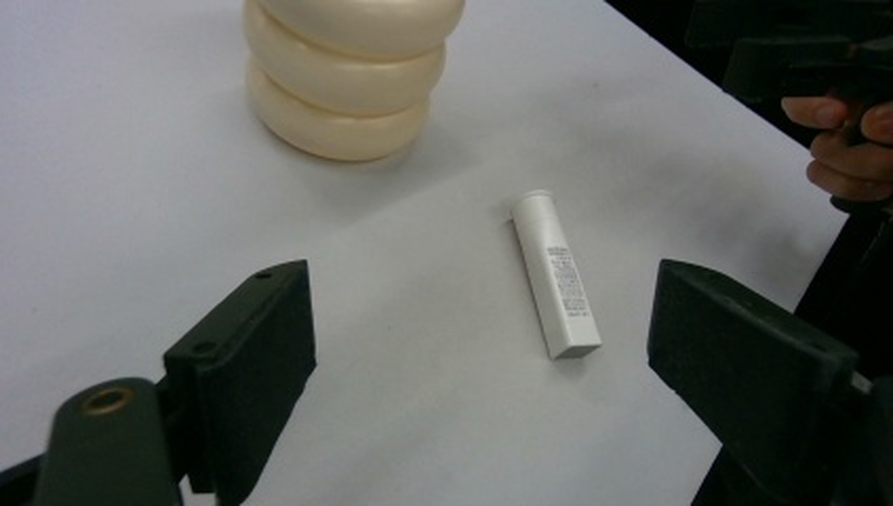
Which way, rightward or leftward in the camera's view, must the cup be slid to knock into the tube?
Rightward.
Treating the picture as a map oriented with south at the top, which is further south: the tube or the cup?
The cup.
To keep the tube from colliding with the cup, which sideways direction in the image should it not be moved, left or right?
Left.
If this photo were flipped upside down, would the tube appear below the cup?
No.
